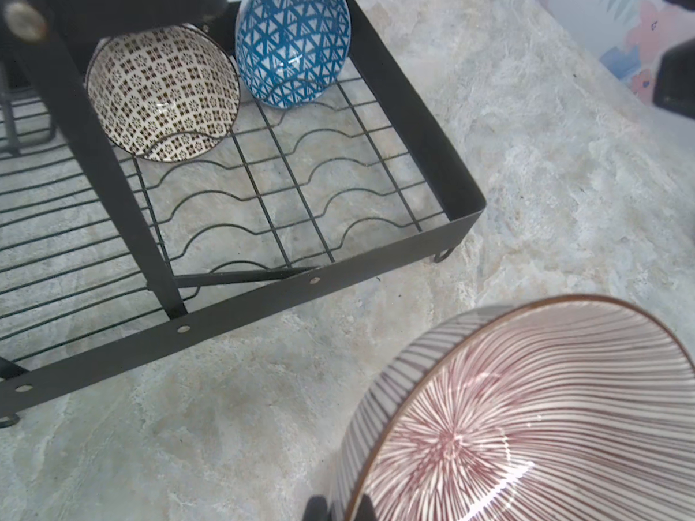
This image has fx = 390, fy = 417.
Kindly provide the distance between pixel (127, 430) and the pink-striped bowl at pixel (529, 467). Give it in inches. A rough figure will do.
11 inches

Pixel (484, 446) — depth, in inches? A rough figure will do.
5 inches

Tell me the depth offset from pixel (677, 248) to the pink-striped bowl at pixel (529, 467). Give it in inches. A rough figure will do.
-12 inches

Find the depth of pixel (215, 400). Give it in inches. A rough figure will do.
11 inches

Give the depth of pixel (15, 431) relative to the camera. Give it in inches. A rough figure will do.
10 inches

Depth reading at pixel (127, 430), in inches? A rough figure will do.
11 inches

